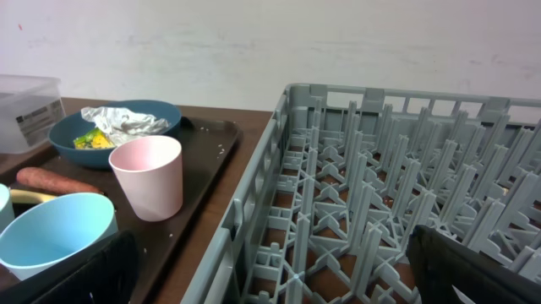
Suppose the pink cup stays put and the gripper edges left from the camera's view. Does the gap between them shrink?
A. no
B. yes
B
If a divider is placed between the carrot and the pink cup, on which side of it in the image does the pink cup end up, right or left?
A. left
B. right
B
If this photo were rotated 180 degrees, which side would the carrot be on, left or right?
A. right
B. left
A
